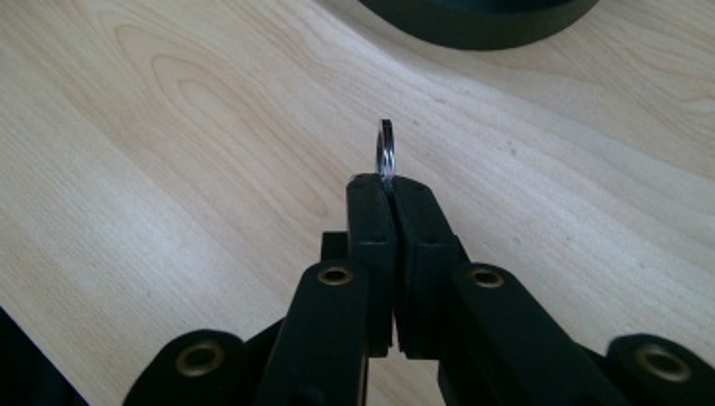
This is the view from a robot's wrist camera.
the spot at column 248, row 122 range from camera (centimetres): 21
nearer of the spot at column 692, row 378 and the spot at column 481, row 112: spot at column 692, row 378
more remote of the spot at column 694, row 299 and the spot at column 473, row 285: spot at column 694, row 299
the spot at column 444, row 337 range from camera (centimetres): 8
